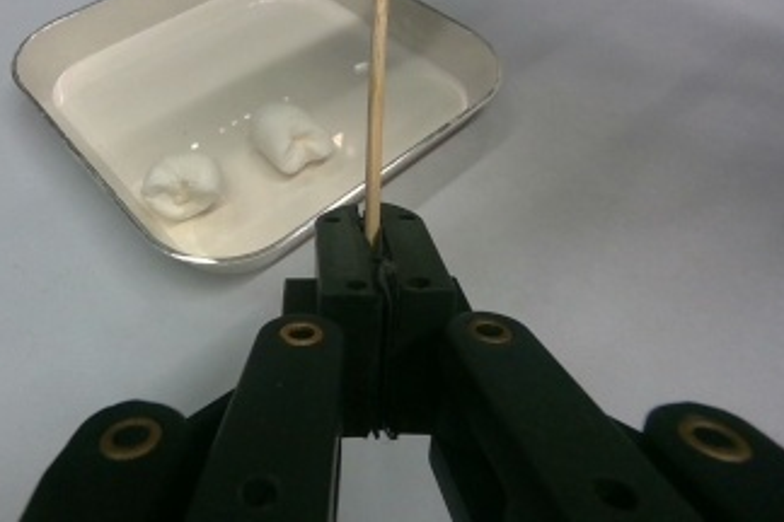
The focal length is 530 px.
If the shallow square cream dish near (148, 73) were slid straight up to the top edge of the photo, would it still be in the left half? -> Yes.
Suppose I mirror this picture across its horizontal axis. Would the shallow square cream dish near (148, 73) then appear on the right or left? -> Left.
